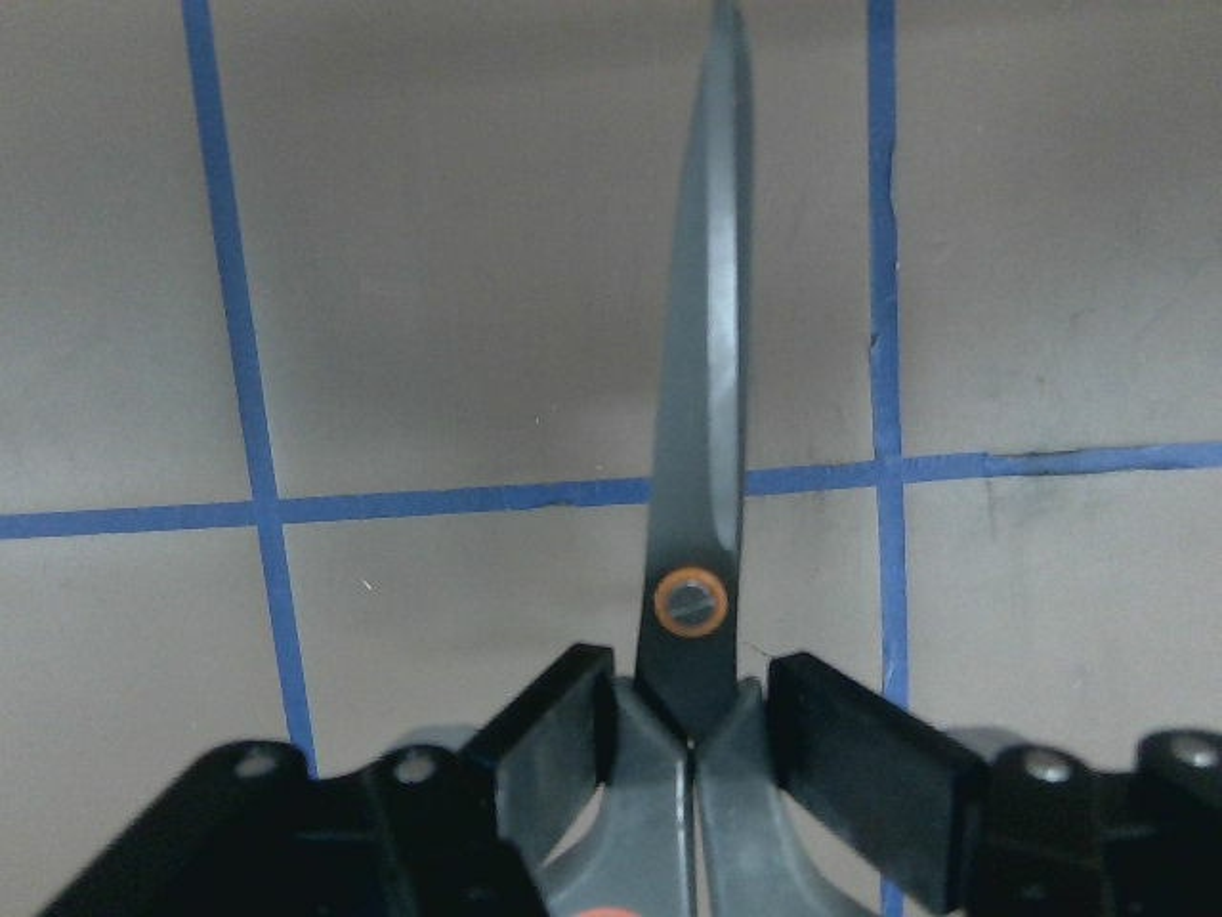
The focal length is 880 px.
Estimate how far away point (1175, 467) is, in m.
0.325
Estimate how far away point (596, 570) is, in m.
0.334
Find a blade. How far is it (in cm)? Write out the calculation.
Pixel: (684, 669)
Edges: (684, 734), (706, 54)
Size in pixels = √((706 - 684)² + (734 - 54)²) = 680 px
Actual size ≈ 10.8 cm
Distance = focal length × actual size / size in pixels = 880 × 10.8 / 680 = 14.0 cm
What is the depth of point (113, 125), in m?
0.314
